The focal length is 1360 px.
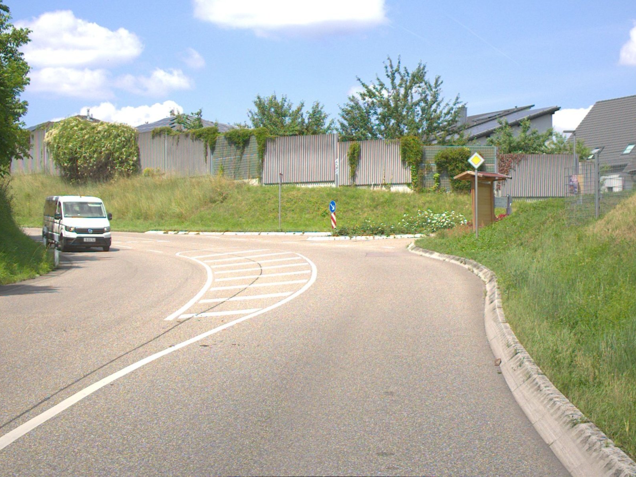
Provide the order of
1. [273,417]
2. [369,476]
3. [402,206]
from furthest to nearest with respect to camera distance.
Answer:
[402,206] > [273,417] > [369,476]

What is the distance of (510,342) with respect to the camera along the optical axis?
16.0 meters

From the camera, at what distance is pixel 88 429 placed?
9580 millimetres

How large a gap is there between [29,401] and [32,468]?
9.30ft

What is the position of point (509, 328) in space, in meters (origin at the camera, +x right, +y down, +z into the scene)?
(2.46, 1.16, 17.53)

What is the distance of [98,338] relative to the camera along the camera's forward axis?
16464 millimetres

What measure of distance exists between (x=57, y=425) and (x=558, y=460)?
356 cm

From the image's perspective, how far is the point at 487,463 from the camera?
857cm

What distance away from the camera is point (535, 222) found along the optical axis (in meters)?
41.2

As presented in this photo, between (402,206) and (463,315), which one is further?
(402,206)

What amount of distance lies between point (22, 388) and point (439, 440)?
4052 mm

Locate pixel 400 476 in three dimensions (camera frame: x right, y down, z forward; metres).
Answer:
(0.48, 1.38, 7.99)

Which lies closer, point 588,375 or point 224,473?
point 224,473

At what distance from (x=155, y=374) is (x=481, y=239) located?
32376 mm

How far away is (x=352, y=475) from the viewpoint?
314 inches

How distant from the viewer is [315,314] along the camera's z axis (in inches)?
814

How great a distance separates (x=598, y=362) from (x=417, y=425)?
261 cm

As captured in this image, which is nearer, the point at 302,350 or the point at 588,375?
the point at 588,375

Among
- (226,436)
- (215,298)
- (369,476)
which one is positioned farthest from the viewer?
(215,298)

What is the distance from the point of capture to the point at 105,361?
14013 mm

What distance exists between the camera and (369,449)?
9056mm

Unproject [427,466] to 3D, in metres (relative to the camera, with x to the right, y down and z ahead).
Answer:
(0.67, 1.39, 8.34)

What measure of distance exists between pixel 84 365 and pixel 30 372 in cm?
77
